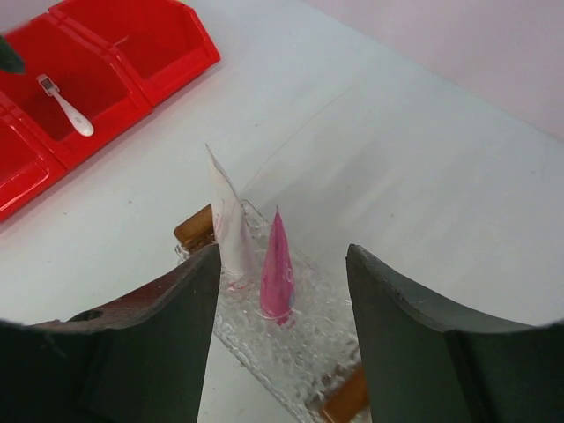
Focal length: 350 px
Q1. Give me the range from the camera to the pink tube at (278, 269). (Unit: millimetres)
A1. 213

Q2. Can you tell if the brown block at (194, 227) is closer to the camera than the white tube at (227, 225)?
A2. No.

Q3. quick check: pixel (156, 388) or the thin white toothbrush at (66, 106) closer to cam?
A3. pixel (156, 388)

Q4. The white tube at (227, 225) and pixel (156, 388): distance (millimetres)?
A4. 146

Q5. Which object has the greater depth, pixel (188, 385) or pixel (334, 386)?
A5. pixel (334, 386)

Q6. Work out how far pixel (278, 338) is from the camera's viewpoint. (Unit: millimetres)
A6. 313

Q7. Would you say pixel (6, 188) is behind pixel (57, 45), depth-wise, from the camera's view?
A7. No.

